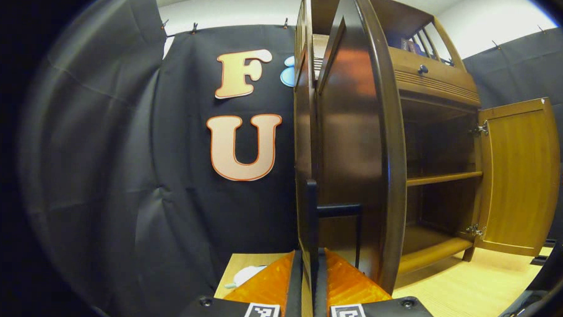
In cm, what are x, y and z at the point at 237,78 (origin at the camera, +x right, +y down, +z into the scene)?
(-22.0, -42.8, 85.6)

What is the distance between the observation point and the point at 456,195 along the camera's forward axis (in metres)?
0.501

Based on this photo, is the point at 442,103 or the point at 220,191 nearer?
the point at 442,103

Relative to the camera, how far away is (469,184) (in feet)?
1.424

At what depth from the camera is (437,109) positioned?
1.441 feet

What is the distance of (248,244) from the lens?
87.6 cm

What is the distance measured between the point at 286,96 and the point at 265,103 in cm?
10.3

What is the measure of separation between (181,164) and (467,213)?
1.226 m

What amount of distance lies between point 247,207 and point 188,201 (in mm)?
306

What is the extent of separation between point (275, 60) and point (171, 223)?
1.005 meters

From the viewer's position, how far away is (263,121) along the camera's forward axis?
83.7cm

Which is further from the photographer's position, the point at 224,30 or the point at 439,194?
the point at 224,30

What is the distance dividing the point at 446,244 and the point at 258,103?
99.8 centimetres

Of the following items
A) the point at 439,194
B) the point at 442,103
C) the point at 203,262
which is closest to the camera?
the point at 442,103

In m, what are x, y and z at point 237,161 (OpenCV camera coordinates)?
(-0.192, 0.013, 0.840)

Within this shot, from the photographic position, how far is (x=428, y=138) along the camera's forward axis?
2.216ft

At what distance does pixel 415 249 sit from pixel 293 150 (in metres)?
0.656

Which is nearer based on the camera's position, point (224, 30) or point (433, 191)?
point (433, 191)

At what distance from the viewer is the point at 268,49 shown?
88.3 centimetres

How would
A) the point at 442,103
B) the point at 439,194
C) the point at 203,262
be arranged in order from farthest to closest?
the point at 203,262 > the point at 439,194 > the point at 442,103

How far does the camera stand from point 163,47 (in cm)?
84.5

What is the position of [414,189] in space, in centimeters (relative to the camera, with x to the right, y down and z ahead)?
(59.4, 16.1, 73.3)

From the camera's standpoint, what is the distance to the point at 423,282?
14.42 inches
